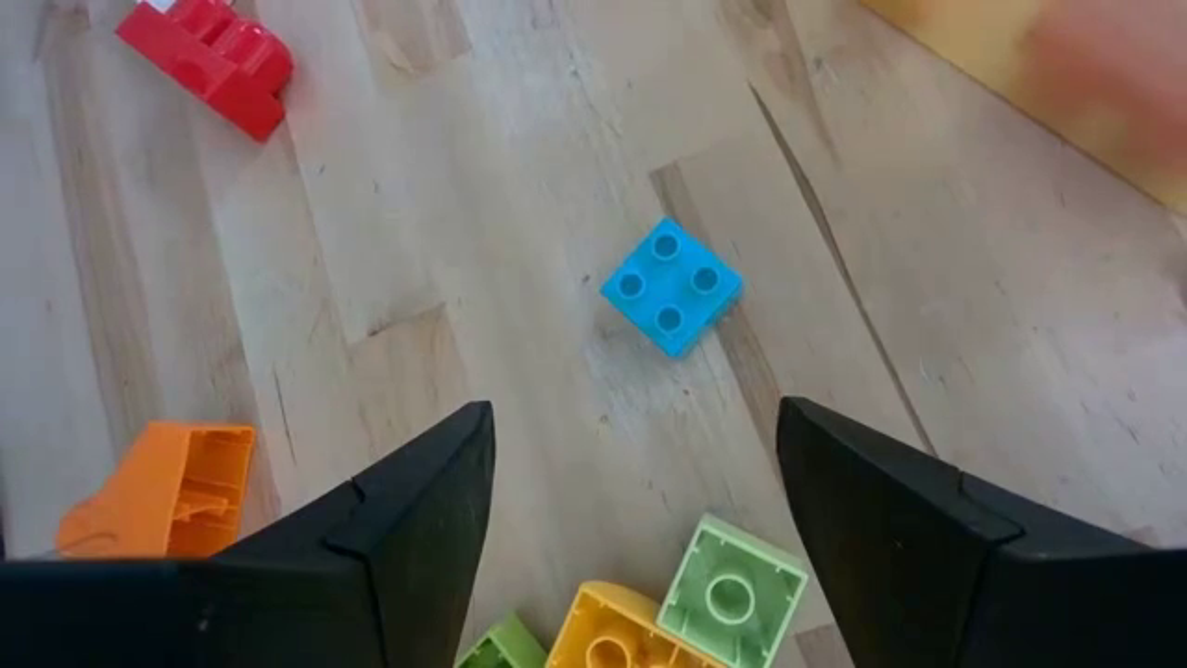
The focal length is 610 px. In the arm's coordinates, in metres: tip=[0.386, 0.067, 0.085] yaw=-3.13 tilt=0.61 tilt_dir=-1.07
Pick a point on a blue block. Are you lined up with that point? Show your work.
Blue block: pixel (668, 286)
Spot straight below the gripper: (711, 435)
Error right in the picture: about -0.009 m
Error up in the picture: about 0.044 m
Picture right, in the arm's axes = (cos(yaw), sin(yaw)) = (cos(-3.13), sin(-3.13)) = (-1.000, -0.012)
Picture up, in the arm's axes = (-sin(yaw), cos(yaw)) = (0.012, -1.000)
Move = error right * picture right + error up * picture up = -0.009 * (-1.000, -0.012) + 0.044 * (0.012, -1.000) = (0.010, -0.044) m
Target = tip + move = (0.386, 0.067) + (0.010, -0.044) = (0.396, 0.023) m
Distance to move = sqrt(0.010^2 + (-0.044)^2) = 0.045 m
Lined up (within 0.02 m)? 0.045 >= 0.02, so no
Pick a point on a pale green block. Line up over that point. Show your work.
Pale green block: pixel (737, 592)
Spot straight below the gripper: (711, 435)
Error right in the picture: about 0.008 m
Error up in the picture: about -0.044 m
Picture right, in the arm's axes = (cos(yaw), sin(yaw)) = (cos(-3.13), sin(-3.13)) = (-1.000, -0.012)
Picture up, in the arm's axes = (-sin(yaw), cos(yaw)) = (0.012, -1.000)
Move = error right * picture right + error up * picture up = 0.008 * (-1.000, -0.012) + (-0.044) * (0.012, -1.000) = (-0.009, 0.044) m
Target = tip + move = (0.386, 0.067) + (-0.009, 0.044) = (0.377, 0.111) m
Distance to move = sqrt((-0.009)^2 + 0.044^2) = 0.045 m
Already lined up (within 0.02 m)? 0.045 >= 0.02, so no
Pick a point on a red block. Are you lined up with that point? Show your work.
Red block: pixel (210, 65)
Spot straight below the gripper: (711, 435)
Error right in the picture: about -0.185 m
Error up in the picture: about 0.141 m
Picture right, in the arm's axes = (cos(yaw), sin(yaw)) = (cos(-3.13), sin(-3.13)) = (-1.000, -0.012)
Picture up, in the arm's axes = (-sin(yaw), cos(yaw)) = (0.012, -1.000)
Move = error right * picture right + error up * picture up = -0.185 * (-1.000, -0.012) + 0.141 * (0.012, -1.000) = (0.187, -0.139) m
Target = tip + move = (0.386, 0.067) + (0.187, -0.139) = (0.573, -0.072) m
Distance to move = sqrt(0.187^2 + (-0.139)^2) = 0.233 m
Lined up (within 0.02 m)? 0.233 >= 0.02, so no
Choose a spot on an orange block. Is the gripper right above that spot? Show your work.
Orange block: pixel (169, 490)
Spot straight below the gripper: (711, 435)
Error right in the picture: about -0.181 m
Error up in the picture: about -0.021 m
Picture right, in the arm's axes = (cos(yaw), sin(yaw)) = (cos(-3.13), sin(-3.13)) = (-1.000, -0.012)
Picture up, in the arm's axes = (-sin(yaw), cos(yaw)) = (0.012, -1.000)
Move = error right * picture right + error up * picture up = -0.181 * (-1.000, -0.012) + (-0.021) * (0.012, -1.000) = (0.181, 0.023) m
Target = tip + move = (0.386, 0.067) + (0.181, 0.023) = (0.567, 0.090) m
Distance to move = sqrt(0.181^2 + 0.023^2) = 0.182 m
Lined up (within 0.02 m)? 0.182 >= 0.02, so no
